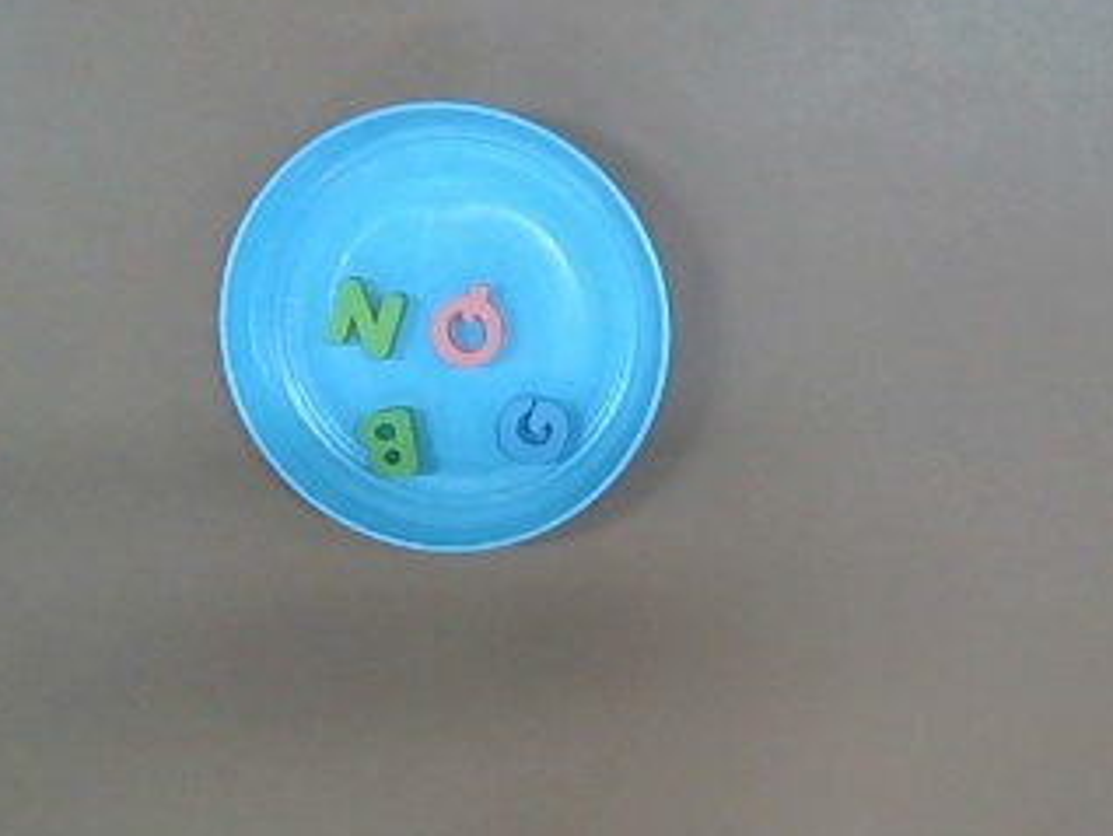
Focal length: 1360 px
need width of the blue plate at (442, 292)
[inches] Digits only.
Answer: 7.8
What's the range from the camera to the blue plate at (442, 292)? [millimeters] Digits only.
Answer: 611
